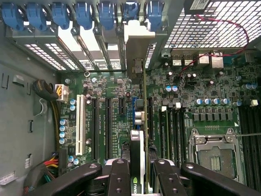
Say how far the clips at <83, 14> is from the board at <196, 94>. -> 0.221 metres
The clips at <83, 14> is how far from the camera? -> 0.153 metres
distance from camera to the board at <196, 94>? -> 0.284 metres
